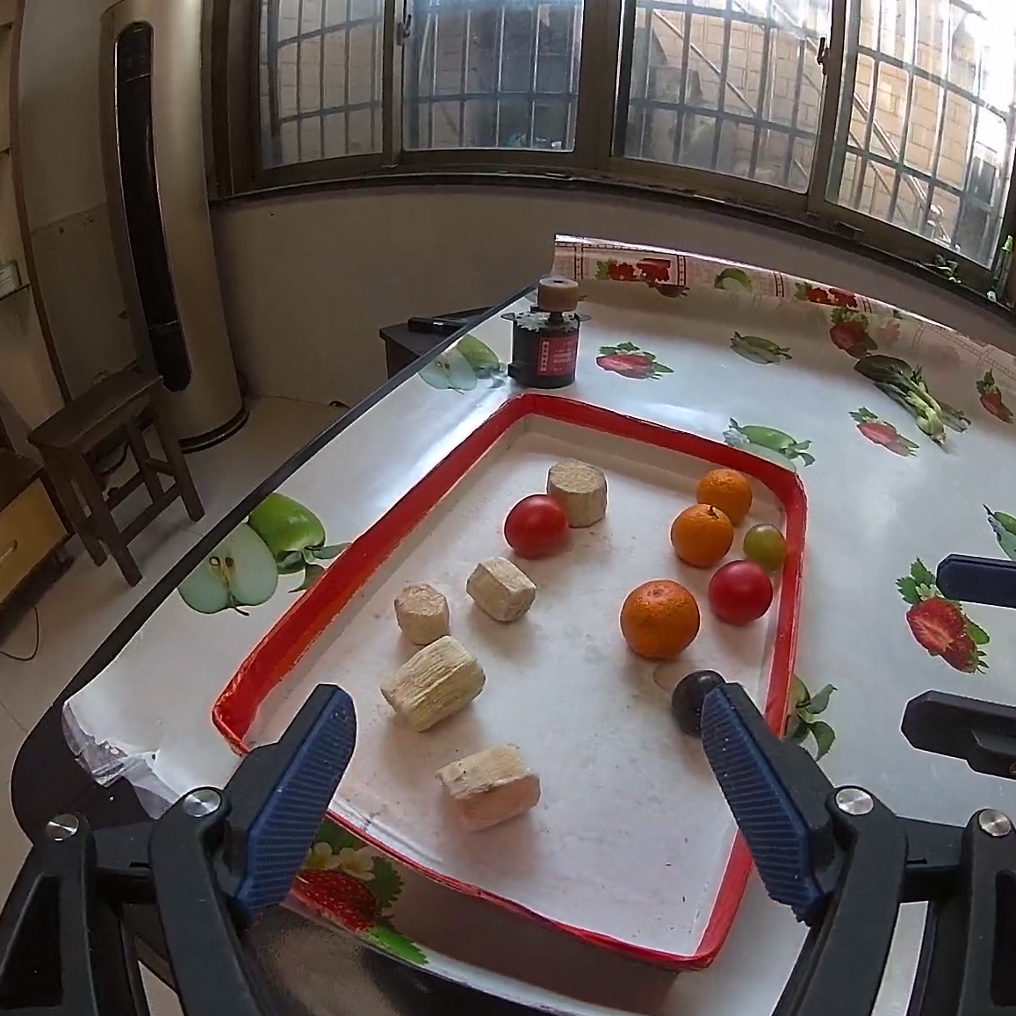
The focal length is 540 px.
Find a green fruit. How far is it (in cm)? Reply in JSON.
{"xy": [234, 574], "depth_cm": 25.5}
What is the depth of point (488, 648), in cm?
24.7
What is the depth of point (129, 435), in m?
1.293
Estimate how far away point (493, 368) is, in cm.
46.8
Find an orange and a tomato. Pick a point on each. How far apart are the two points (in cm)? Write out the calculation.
Orange: at (659, 618), depth ≈ 22.9 cm
Tomato: at (536, 527), depth ≈ 28.0 cm
Gap across the image ≈ 6.6 cm
Depth gap = 28.0 - 22.9 = 5.1 cm
Distance = √(gap across the image² + depth gap²) = √(6.6² + 5.1²) = 8.3 cm
